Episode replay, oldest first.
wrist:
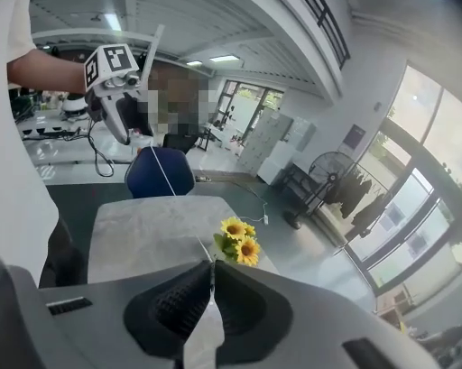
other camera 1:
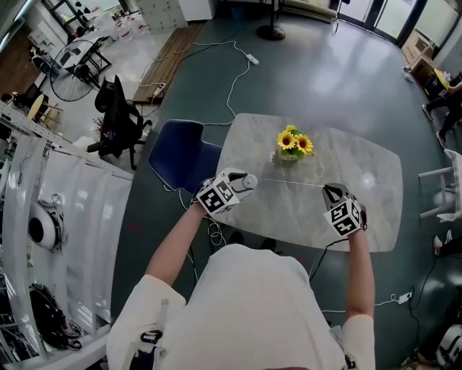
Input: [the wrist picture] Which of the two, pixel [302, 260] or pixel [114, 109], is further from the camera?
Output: Pixel [302, 260]
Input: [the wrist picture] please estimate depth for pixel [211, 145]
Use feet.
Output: 15.1ft
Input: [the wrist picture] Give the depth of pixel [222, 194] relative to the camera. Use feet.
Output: 7.2ft
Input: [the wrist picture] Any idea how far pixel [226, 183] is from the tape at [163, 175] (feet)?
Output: 5.7ft
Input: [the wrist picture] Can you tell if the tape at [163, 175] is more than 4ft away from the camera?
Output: No
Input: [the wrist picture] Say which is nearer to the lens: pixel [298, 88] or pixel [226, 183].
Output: Pixel [226, 183]
